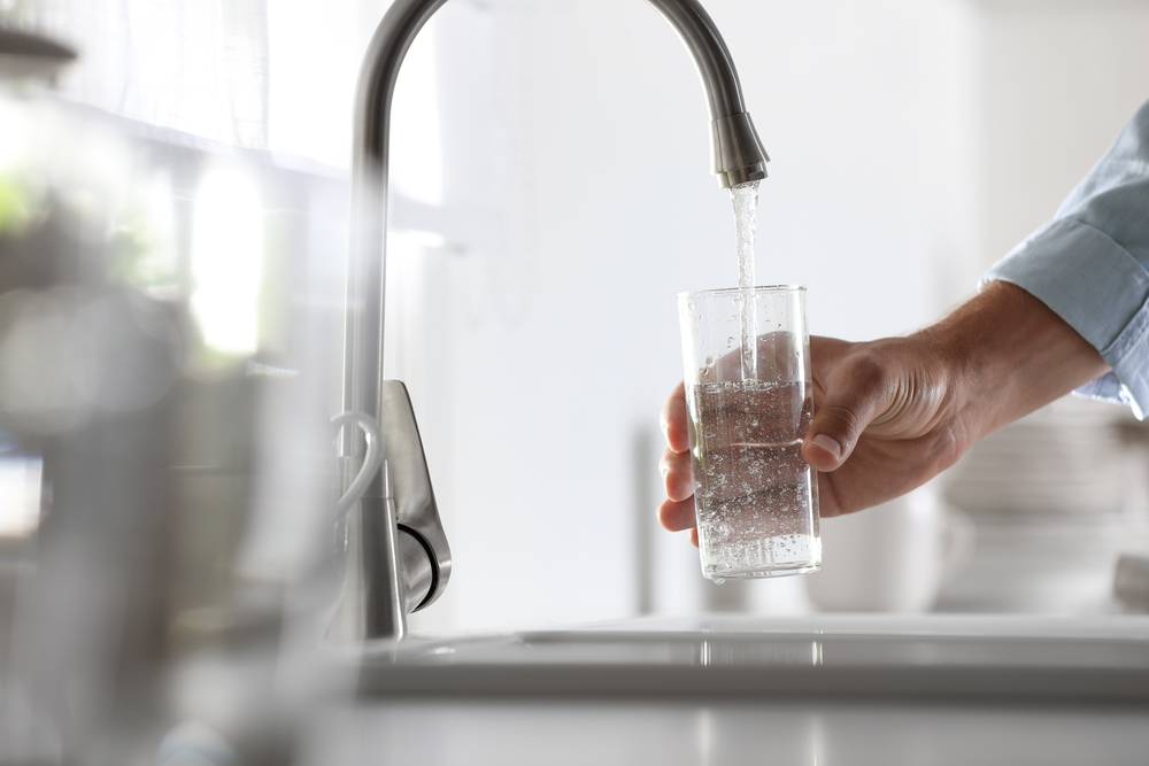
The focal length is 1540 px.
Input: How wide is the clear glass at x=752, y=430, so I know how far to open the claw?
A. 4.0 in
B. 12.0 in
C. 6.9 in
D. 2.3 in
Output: D
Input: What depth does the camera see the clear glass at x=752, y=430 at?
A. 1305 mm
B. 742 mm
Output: B
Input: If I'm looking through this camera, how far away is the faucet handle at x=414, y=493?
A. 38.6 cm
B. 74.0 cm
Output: B
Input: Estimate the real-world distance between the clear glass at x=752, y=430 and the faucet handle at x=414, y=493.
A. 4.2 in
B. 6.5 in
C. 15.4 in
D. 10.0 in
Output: B
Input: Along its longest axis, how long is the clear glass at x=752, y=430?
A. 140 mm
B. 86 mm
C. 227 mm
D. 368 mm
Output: A
